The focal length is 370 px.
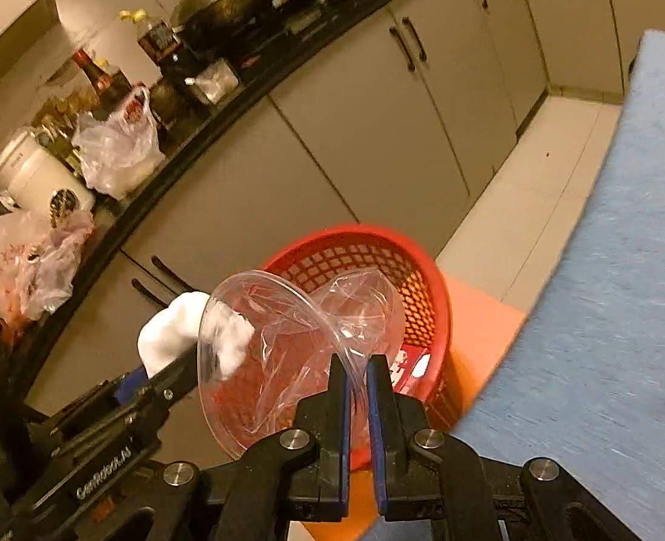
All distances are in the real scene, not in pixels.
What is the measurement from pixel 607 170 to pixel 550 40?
1.403 meters

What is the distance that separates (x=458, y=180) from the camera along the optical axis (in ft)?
3.630

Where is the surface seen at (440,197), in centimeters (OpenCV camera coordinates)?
(32.4, -22.0, 107.6)

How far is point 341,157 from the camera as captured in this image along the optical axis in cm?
80.3

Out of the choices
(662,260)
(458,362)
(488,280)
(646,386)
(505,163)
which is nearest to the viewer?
(646,386)

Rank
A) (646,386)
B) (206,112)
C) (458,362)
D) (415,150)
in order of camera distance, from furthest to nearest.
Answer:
(415,150)
(206,112)
(458,362)
(646,386)

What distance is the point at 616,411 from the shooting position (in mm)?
134

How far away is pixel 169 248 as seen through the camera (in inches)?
25.13

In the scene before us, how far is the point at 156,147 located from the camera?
0.582 metres

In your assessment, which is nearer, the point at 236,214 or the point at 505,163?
the point at 236,214

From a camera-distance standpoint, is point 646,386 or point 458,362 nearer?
point 646,386

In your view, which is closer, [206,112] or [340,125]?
[206,112]

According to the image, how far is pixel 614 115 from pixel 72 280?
5.944 ft

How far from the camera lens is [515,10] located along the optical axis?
0.992 m

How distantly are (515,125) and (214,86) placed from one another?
1129 millimetres

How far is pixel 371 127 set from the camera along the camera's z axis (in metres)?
0.821

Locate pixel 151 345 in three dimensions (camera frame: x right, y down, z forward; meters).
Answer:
(-0.111, 0.046, 0.205)

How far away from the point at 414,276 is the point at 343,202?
1.960ft

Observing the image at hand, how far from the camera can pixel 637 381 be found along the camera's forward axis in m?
0.135

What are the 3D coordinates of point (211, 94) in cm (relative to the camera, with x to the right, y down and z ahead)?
(-23.4, -33.3, 62.7)

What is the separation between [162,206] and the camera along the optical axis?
604 millimetres

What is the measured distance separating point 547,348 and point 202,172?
61.4cm

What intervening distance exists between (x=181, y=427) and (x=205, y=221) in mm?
498
